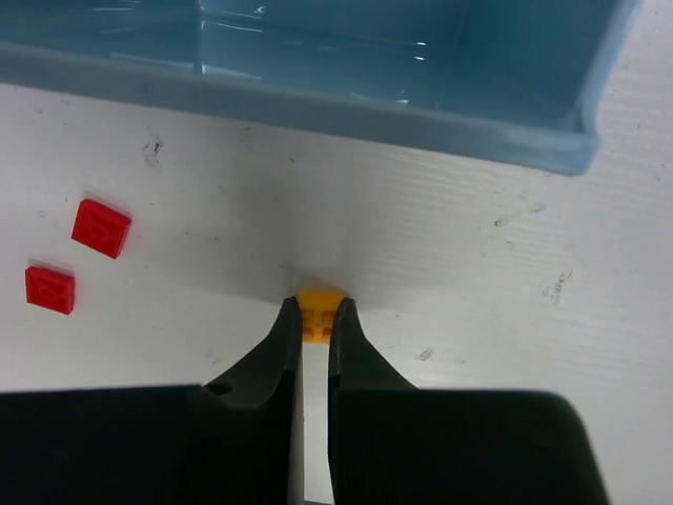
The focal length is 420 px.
- If you scanned the image starting at its left edge, which would you reach last, the tiny red brick at (101, 228) or the orange lego at (319, 305)?
- the orange lego
- If you walked around to the far side and faced the camera, would the tiny red brick at (101, 228) be on your right or left relative to the orange lego at (319, 305)?
- right
- Moving your eyes downward from the top of the picture, which do you hit first: the tiny red brick at (101, 228) or the orange lego at (319, 305)?
- the tiny red brick
